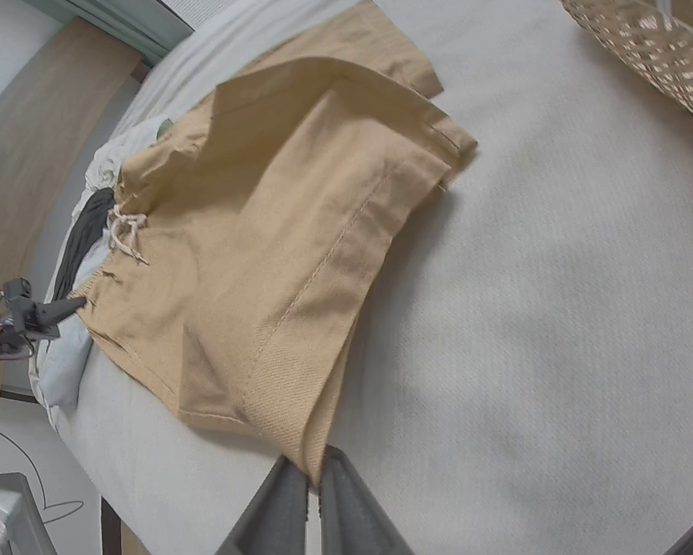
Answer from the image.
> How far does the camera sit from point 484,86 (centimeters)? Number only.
16.1
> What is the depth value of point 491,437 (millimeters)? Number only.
106
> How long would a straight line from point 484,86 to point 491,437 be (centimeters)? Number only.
20.0
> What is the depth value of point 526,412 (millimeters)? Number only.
102
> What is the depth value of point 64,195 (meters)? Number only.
0.690
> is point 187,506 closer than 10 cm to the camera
nope
